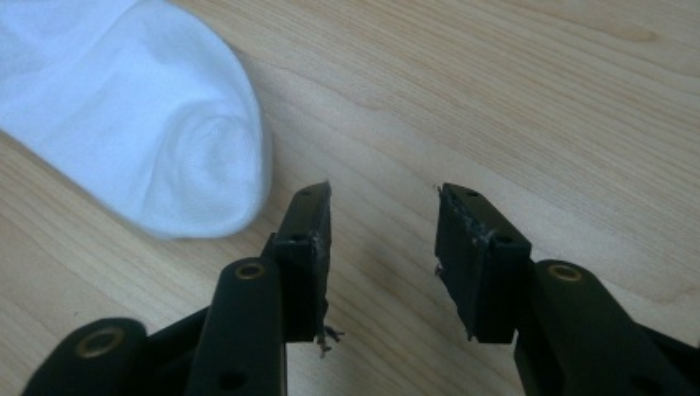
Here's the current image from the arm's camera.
When you look at this picture and think about how far things are from the camera, which would you say is nearer, the surface at (x=629, y=291) or the surface at (x=468, y=89)?

The surface at (x=629, y=291)

Tell me how far into the scene the surface at (x=108, y=35) sits, measured from the camera.

Approx. 0.159m

depth of the surface at (x=139, y=296)

Approx. 0.132m

Find the distance between the surface at (x=152, y=78) and the camera.

Approx. 0.148m

how far away is the surface at (x=139, y=296) from the surface at (x=152, y=78)

Approx. 0.087m

How far does the surface at (x=78, y=170) lie from the point of view of this shot?

Approx. 0.141m

does the camera sit more than 0.2m from the surface at (x=628, y=96)
True or false?

False

